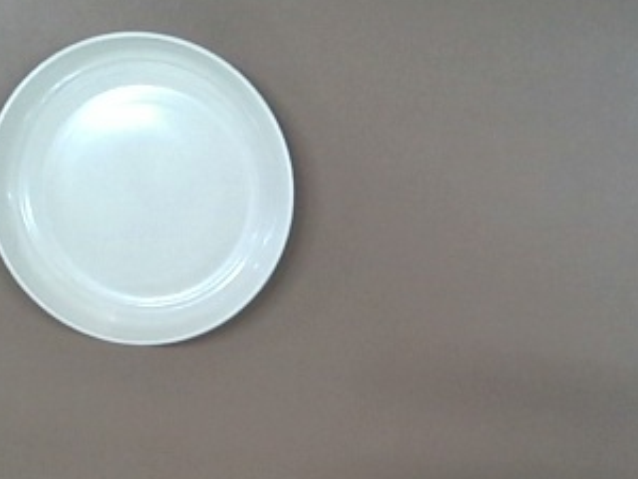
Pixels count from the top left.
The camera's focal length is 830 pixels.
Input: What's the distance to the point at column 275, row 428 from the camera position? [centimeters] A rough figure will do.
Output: 57 centimeters
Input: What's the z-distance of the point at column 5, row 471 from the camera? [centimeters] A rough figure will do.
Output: 57 centimeters
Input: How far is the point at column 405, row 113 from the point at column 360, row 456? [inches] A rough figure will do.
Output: 9 inches
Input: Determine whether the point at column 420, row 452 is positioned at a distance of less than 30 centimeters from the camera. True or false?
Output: false
